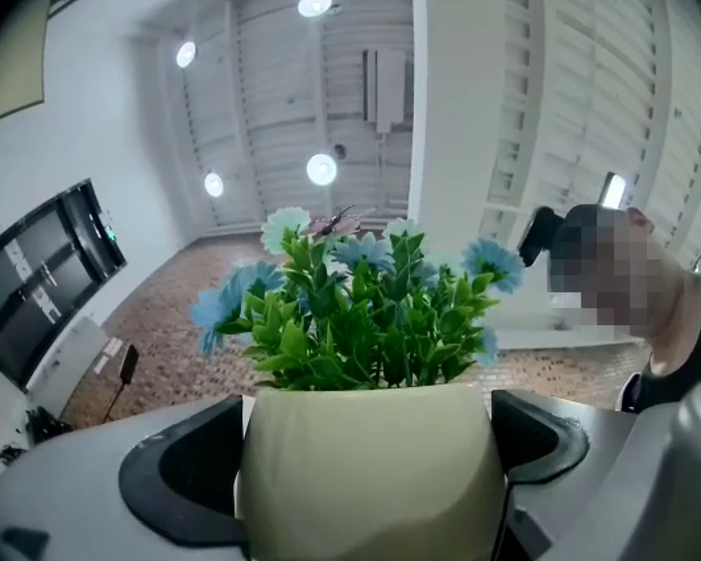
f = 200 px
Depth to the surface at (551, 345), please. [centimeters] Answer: It's 156.3 centimeters away.
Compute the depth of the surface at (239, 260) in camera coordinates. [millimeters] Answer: Approximately 3615 millimeters.
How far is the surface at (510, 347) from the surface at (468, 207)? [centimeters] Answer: roughly 158.9 centimeters
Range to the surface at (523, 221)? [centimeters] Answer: I'd estimate 120.8 centimeters.
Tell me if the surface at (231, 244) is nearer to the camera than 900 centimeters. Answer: Yes.
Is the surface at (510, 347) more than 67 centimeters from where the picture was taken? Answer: Yes.
